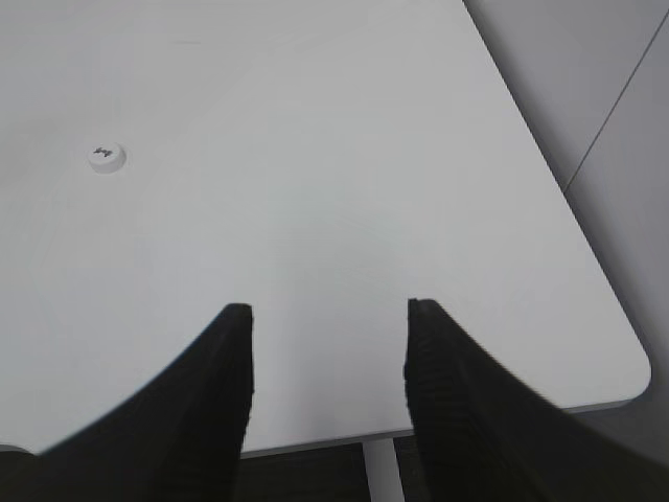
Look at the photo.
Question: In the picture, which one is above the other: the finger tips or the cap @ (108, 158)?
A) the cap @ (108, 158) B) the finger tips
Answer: A

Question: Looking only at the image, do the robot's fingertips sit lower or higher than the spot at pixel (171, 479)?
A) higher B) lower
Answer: A

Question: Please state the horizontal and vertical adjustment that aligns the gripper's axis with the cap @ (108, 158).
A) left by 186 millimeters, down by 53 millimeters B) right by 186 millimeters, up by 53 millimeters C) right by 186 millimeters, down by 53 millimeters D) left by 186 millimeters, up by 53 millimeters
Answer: A

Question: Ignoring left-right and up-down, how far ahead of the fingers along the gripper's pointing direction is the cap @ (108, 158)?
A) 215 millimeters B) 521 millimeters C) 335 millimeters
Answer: C

